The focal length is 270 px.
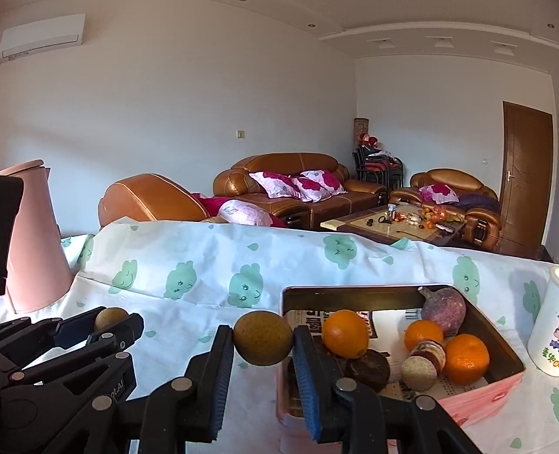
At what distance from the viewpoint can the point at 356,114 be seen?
440.5 centimetres

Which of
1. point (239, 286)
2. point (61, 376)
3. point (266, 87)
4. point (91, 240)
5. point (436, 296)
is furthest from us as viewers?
point (266, 87)

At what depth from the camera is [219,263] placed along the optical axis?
0.341 meters

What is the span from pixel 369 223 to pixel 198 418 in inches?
71.26

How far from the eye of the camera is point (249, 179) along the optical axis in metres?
2.584

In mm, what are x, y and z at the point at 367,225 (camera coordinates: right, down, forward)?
(582, -19, 1713)

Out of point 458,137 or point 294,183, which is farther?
point 458,137

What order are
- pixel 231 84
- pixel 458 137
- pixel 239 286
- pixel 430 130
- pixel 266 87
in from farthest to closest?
pixel 430 130 → pixel 458 137 → pixel 266 87 → pixel 231 84 → pixel 239 286

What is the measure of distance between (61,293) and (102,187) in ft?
6.766

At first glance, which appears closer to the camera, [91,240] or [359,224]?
[91,240]

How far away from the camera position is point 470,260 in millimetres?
286

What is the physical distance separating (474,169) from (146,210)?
421.0 centimetres

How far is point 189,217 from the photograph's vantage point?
1191 mm

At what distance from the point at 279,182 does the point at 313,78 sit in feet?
6.943

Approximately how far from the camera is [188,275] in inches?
13.31

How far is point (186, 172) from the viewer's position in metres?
2.499

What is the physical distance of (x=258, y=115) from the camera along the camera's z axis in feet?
9.731

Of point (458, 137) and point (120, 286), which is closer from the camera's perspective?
point (120, 286)

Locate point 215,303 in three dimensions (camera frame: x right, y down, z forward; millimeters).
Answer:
(-75, 90, 299)

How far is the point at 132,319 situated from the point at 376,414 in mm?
156

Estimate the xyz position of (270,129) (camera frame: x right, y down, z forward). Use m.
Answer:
(-0.091, -1.200, 3.131)

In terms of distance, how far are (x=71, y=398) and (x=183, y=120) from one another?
2692 mm

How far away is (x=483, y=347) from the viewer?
162 mm
